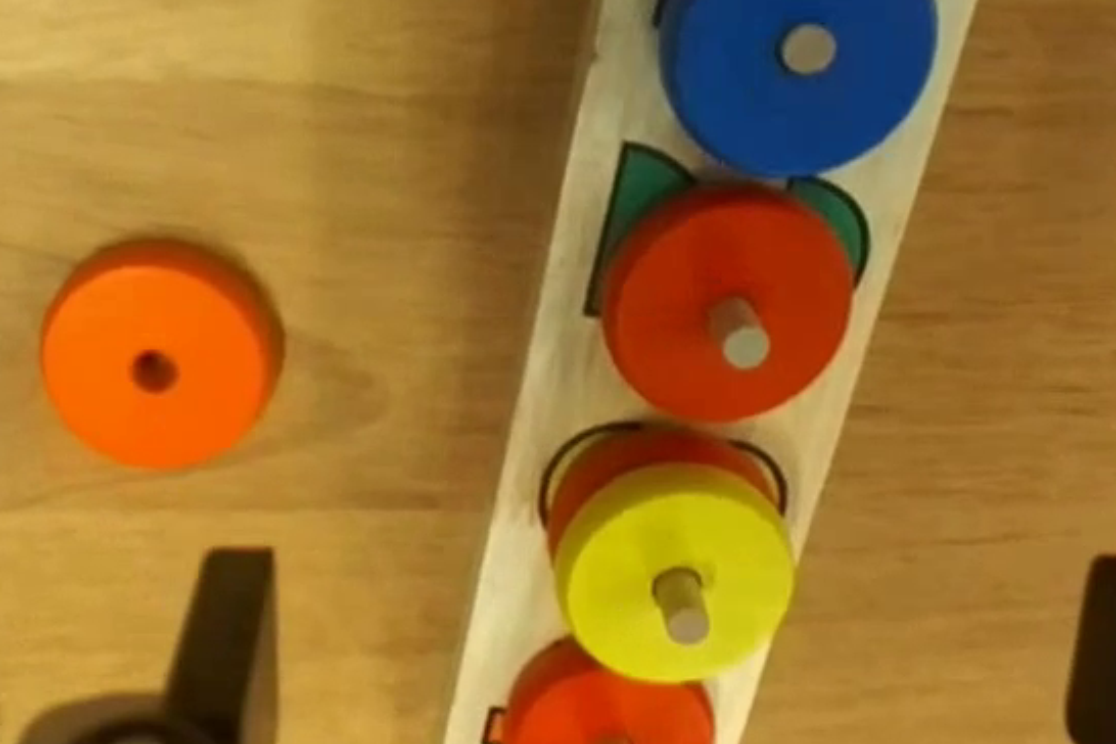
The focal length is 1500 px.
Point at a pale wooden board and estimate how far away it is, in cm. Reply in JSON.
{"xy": [559, 368], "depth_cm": 24.3}
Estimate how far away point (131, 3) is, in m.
0.225
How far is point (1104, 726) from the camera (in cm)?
15.5
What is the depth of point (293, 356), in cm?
25.3
